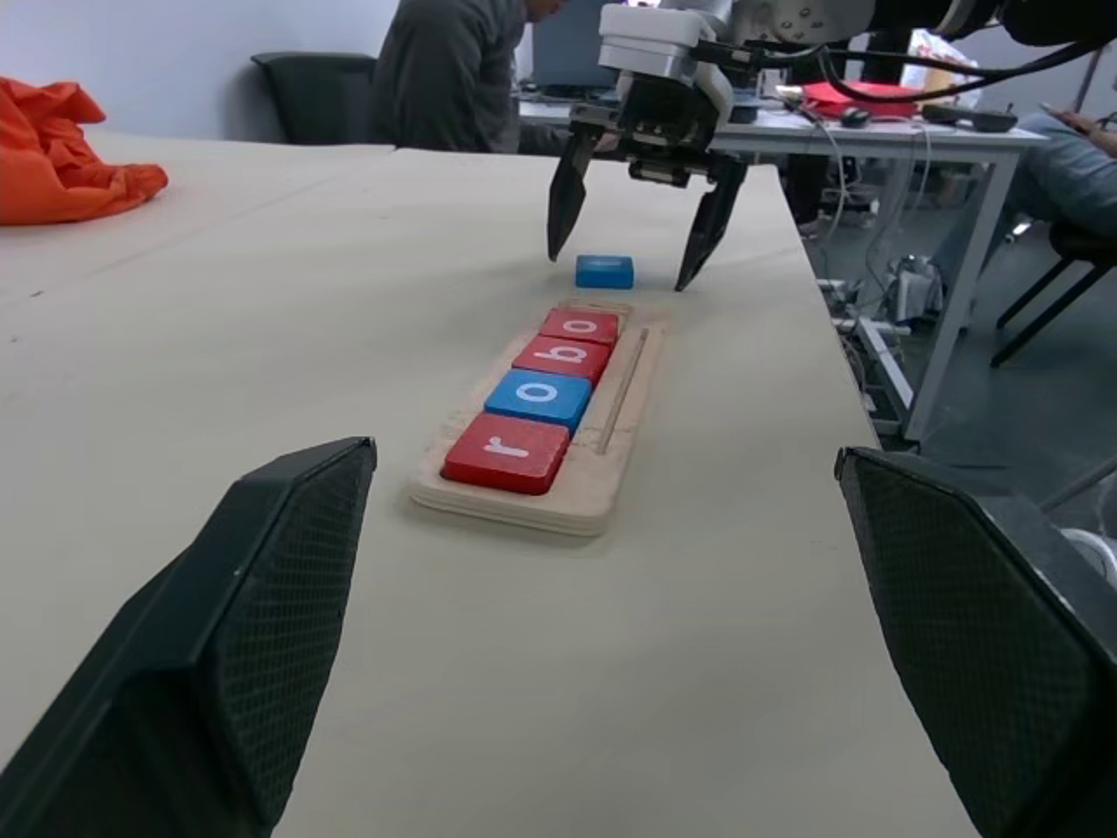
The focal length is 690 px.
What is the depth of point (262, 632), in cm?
6.4
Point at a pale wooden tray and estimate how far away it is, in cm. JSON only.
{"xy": [576, 507], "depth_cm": 18.0}
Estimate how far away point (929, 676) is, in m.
0.077
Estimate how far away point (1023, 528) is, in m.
0.068
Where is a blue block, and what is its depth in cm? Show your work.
Location: (545, 397)
Edge pixels: (498, 386), (585, 407)
Size in the image = √((585 − 498)² + (407 − 386)²) = 89 px
Physical size ≈ 3.1 cm
Distance = focal length × physical size / size in the image = 690 × 3.1 / 89 = 24.0 cm
